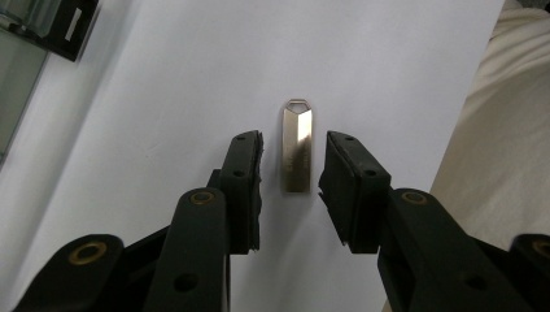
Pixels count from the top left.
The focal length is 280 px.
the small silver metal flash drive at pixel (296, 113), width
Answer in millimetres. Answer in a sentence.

Edge to edge, the small silver metal flash drive at pixel (296, 113) spans 11 millimetres.

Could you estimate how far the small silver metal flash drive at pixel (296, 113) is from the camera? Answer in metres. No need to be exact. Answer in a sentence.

The range from the camera to the small silver metal flash drive at pixel (296, 113) is 0.12 metres.

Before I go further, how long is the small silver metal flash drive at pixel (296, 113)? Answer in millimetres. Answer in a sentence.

The true length of the small silver metal flash drive at pixel (296, 113), not its pixel size, is 38 millimetres.

